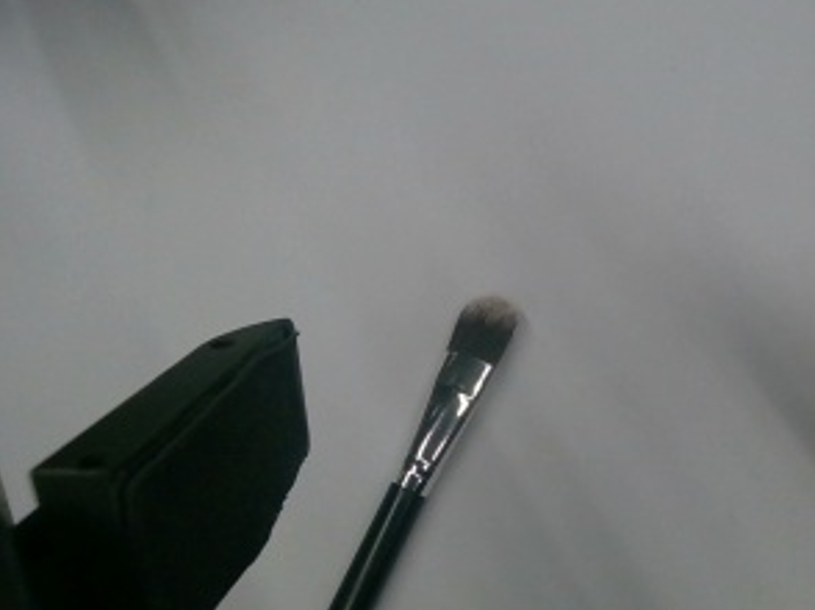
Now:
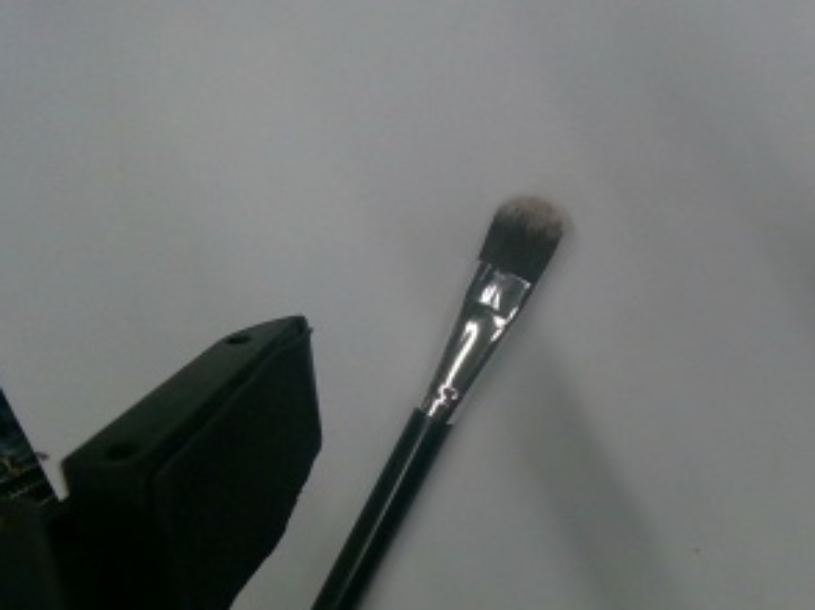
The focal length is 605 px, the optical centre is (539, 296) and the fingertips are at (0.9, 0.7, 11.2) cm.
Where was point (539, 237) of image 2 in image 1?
[496, 326]
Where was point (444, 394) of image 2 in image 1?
[415, 465]
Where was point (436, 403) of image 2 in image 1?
[409, 474]
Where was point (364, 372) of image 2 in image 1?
[343, 456]
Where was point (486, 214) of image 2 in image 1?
[452, 316]
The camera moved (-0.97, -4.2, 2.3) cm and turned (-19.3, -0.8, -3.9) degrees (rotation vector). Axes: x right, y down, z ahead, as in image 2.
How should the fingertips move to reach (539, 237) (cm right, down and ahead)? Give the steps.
Match in image 1: (496, 326)
Lens distortion: small
Without the rotation = (496, 326) rotated by (19.3, 0.8, 3.9) degrees = (508, 115)
Disparity in y = 115 - 237 = -122 px
Pixels from centre = 115 - 296 = -181 px
Depth = (focal length · move down - pixels from centre · move ahead) / disparity = (605 · (-4.2) - (-181) · 2.3) / (-122) = (-2541 - (-416.3)) / (-122) = -2124.7 / (-122) = 17.4 cm
Right of the camera = (x - centre x) · depth / focal length = (539 - 539) · 17.4 / 605 = 0.0 cm
Down from the camera = (y - centre y) · depth / focal length = (237 - 296) · 17.4 / 605 = -1.7 cm
Offset = (right, down, depth) - fingertips = (0.0, -1.7, 17.4) - (0.9, 0.7, 11.2) = (-0.9, -2.4, 6.2) cm
Between the fingers? no
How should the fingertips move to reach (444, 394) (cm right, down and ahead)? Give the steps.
Match in image 1: (415, 465)
Lens distortion: small
Without the rotation = (415, 465) rotated by (19.3, 0.8, 3.9) degrees = (424, 249)
Disparity in y = 249 - 394 = -145 px
Pixels from centre = 249 - 296 = -47 px
Depth = (focal length · move down - pixels from centre · move ahead) / disparity = (605 · (-4.2) - (-47) · 2.3) / (-145) = (-2541 - (-108.1)) / (-145) = -2432.9 / (-145) = 16.8 cm
Right of the camera = (x - centre x) · depth / focal length = (444 - 539) · 16.8 / 605 = -2.6 cm
Down from the camera = (y - centre y) · depth / focal length = (394 - 296) · 16.8 / 605 = 2.7 cm
Offset = (right, down, depth) - fingertips = (-2.6, 2.7, 16.8) - (0.9, 0.7, 11.2) = (-3.5, 2.0, 5.6) cm
Between the fingers? no
